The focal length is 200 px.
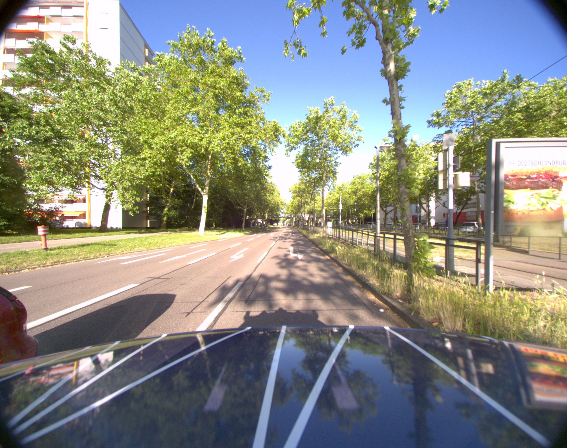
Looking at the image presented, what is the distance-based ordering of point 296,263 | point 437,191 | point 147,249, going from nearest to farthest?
point 437,191
point 296,263
point 147,249

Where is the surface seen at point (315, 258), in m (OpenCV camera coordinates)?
(1.44, 1.53, 9.42)

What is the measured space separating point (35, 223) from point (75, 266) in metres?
13.8

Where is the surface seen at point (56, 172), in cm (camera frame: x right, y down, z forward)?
(-1837, -428, 1600)

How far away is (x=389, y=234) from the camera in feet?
77.9

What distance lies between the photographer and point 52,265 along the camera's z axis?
8.47 metres

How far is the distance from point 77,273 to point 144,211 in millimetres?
32192

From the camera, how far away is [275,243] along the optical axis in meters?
17.7

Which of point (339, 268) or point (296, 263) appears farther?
point (296, 263)

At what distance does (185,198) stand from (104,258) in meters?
30.5

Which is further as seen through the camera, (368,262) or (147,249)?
(147,249)

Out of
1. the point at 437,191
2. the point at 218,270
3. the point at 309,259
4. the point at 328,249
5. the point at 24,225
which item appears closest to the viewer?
the point at 437,191

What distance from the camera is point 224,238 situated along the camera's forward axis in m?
23.2

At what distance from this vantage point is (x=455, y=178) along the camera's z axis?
5.43m

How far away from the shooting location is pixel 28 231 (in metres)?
15.3

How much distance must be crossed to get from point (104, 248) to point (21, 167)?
33.7 feet

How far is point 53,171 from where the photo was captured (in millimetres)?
14142

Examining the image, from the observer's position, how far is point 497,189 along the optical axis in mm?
3159

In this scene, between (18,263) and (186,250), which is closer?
(18,263)

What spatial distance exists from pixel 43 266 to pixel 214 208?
3808cm

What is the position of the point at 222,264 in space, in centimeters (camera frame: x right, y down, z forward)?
(-280, 170, 891)

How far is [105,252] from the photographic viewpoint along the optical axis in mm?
10989

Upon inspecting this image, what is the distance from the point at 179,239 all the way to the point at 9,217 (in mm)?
10562
